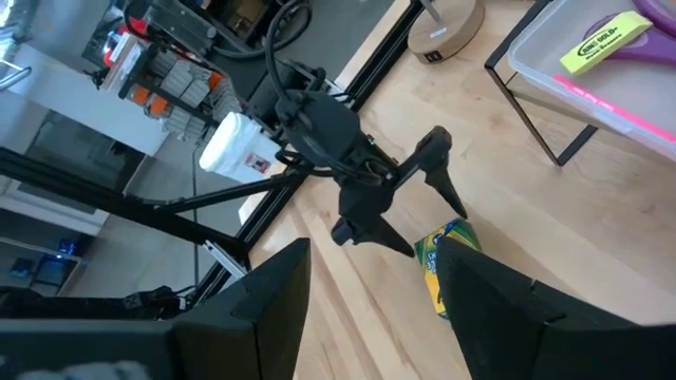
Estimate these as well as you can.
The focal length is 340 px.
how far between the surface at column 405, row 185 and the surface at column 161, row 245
about 14.0 feet
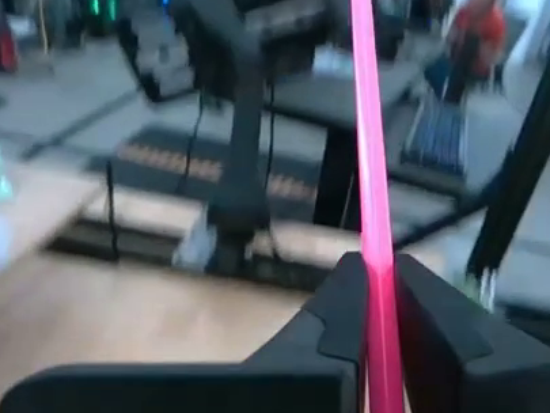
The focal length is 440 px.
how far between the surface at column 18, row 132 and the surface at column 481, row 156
about 9.0 feet
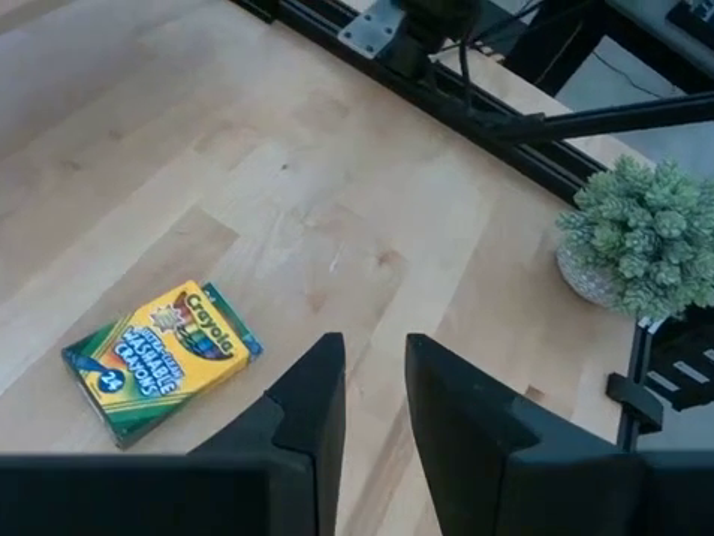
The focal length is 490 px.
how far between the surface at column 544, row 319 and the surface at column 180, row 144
about 1.3 feet
